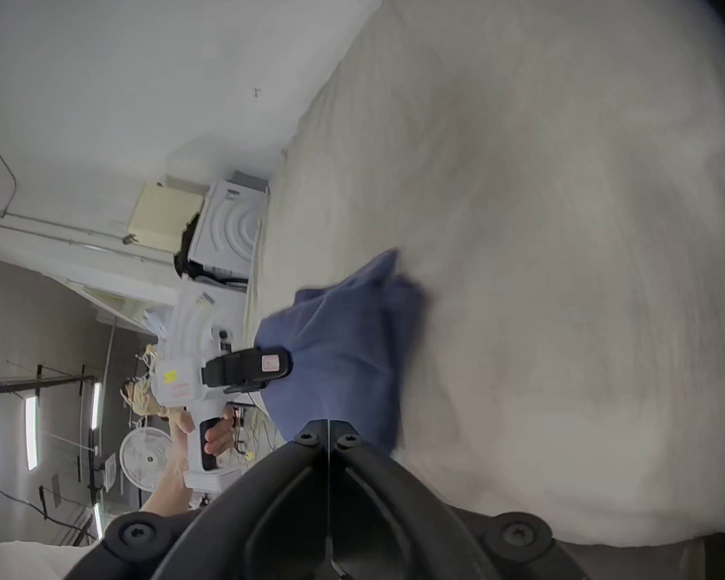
Prompt: Okay, pixel 478,190 versus pixel 95,278: which one's closer to the camera?
1: pixel 478,190
2: pixel 95,278
Response: 1: pixel 478,190

Prompt: i need the depth for pixel 238,331
1: 93.1 inches
2: 178.3 inches
3: 48.6 inches
4: 25.4 inches
Response: 3: 48.6 inches

Prompt: Of pixel 540,475 and pixel 354,147, which is a longer way from the camera?
1: pixel 540,475
2: pixel 354,147
Response: 2: pixel 354,147

Prompt: I need to know: is pixel 194,183 nearer the camera than pixel 453,495 is?
1: Yes
2: No
Response: 2: No

Prompt: Distance of pixel 354,147 relative to pixel 238,331?
1: 30.3 inches
2: 43.5 inches
Response: 2: 43.5 inches

Prompt: What is the true 3D distance from pixel 540,475 to pixel 453,495?
1: 0.9 inches
2: 0.5 inches
3: 2.7 inches
4: 1.6 inches
Response: 3: 2.7 inches

Prompt: Between pixel 194,183 and pixel 478,190, what's the distance?
1: 79.7 inches
2: 141.4 inches
3: 250.7 inches
4: 44.9 inches
Response: 1: 79.7 inches

